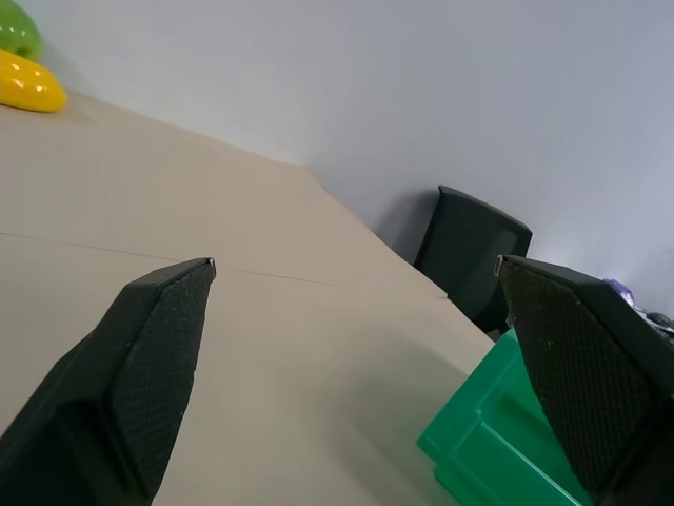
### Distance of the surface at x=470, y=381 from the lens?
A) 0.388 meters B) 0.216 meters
B) 0.216 meters

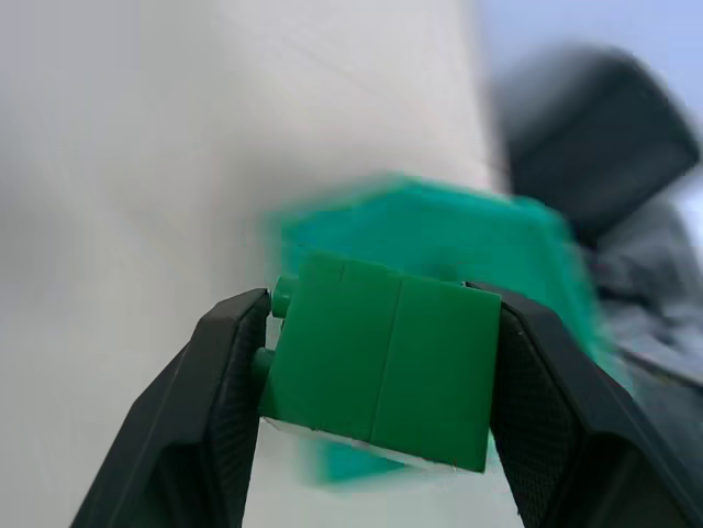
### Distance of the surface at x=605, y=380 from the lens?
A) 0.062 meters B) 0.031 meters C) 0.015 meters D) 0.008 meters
A) 0.062 meters

